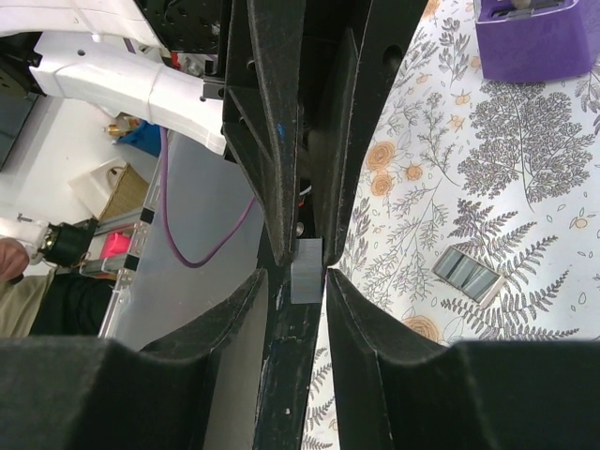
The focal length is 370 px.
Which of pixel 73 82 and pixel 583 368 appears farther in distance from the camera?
pixel 73 82

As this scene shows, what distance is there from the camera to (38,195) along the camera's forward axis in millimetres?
1939

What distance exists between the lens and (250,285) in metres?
0.121

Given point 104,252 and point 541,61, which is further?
point 104,252

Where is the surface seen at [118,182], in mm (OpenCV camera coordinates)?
(-995, -256, 2004)

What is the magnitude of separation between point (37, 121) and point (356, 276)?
7.322 feet

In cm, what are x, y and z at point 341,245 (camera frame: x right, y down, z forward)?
(1.6, 0.6, 14.3)

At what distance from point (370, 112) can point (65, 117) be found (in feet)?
7.910

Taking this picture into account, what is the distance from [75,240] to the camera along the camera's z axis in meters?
0.950

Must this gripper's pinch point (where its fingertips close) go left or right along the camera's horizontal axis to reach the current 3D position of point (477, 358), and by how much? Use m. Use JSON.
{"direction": "right", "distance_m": 0.017}

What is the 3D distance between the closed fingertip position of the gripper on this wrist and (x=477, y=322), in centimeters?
22.1

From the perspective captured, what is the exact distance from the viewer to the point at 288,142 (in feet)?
0.425

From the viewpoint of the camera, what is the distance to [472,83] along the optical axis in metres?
0.393

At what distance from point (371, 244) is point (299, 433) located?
8.25 inches

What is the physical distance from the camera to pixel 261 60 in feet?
0.397

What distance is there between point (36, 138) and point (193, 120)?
207.4 cm

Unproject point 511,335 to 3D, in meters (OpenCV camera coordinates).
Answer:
(0.164, 0.083, 0.284)

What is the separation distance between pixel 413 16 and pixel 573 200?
24.9 centimetres

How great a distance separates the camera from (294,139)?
0.426ft

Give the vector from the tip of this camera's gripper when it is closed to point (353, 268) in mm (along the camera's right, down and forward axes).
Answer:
(60, 24, 255)

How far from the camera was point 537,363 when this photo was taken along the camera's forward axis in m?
0.033

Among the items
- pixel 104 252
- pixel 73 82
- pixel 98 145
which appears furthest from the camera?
pixel 98 145

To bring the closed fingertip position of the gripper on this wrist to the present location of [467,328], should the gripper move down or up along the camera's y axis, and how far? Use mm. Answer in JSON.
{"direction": "down", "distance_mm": 64}

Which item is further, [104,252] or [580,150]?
[104,252]

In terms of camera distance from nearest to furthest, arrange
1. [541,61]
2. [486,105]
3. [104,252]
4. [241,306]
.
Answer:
[241,306], [541,61], [486,105], [104,252]

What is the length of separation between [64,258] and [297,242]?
1.005 metres

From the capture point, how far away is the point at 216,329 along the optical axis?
0.084 m
